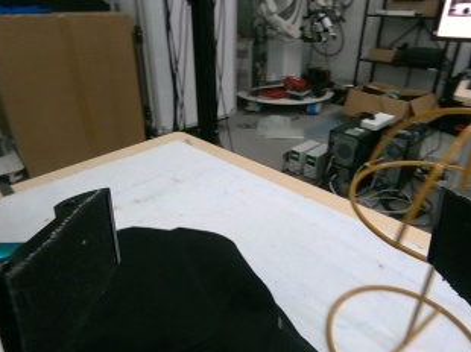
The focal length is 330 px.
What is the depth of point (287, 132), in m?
2.710
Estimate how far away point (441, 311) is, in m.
0.377
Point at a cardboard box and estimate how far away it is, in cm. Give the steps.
Pixel: (58, 55)
Edge pixels: (2, 97), (135, 53)
Size in pixels = sqrt((135 - 2)^2 + (97 - 53)^2) = 140 px
Actual size: about 73.7 cm
Distance from the camera = focal length * actual size / size in pixels = 330 * 73.7 / 140 = 173.7 cm
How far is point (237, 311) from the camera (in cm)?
23.7
